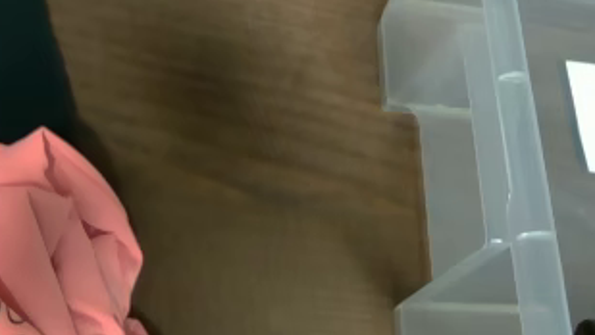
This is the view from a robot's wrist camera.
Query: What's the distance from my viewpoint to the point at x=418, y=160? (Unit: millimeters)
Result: 335
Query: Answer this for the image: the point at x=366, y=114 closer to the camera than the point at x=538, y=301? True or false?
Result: false
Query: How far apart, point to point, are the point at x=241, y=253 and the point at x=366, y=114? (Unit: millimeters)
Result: 102
